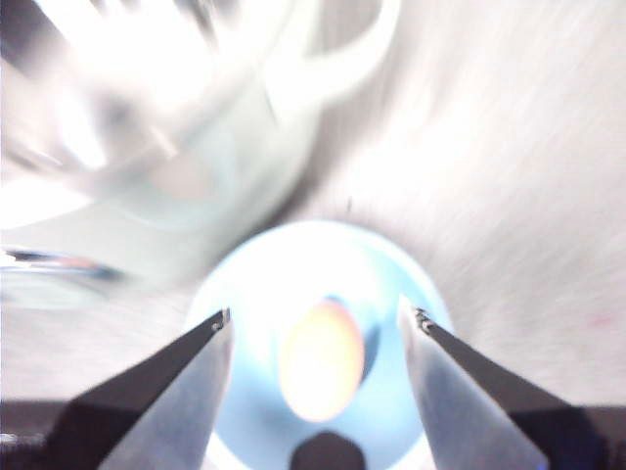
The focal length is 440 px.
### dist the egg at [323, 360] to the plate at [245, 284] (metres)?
0.05 metres

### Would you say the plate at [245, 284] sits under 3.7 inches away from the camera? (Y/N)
N

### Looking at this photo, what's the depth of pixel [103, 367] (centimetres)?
25 centimetres

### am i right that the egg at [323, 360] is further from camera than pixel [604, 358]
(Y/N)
N

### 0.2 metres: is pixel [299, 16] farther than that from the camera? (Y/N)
N

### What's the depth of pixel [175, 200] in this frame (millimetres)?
160 millimetres

